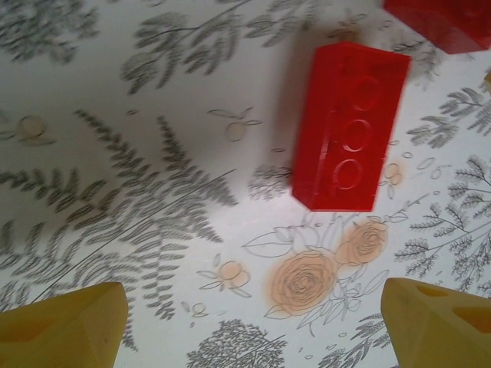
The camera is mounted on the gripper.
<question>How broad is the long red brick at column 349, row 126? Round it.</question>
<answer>Approx. 4 centimetres.</answer>
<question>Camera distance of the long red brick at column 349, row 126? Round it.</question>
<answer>Approx. 12 centimetres.</answer>
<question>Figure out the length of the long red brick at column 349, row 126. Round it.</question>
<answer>Approx. 6 centimetres.</answer>
